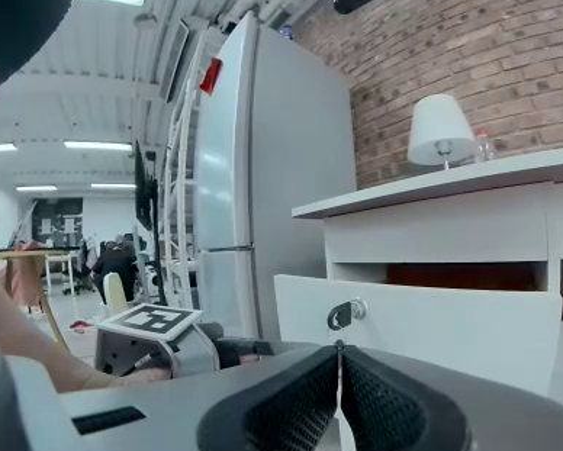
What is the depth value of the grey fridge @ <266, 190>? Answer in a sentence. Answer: It's about 642 millimetres away.
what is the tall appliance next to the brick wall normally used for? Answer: keeping food and drinks cold
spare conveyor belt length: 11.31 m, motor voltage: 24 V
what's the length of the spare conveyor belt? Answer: 11.31 m
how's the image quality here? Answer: It's brightly lit but a bit soft, with wide-angle distortion.
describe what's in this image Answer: A wrist or hand-held gripper camera view of a workshop-like room, with black gripper fingers in front of an open white drawer, a tall fridge, a brick wall and a person in the background.
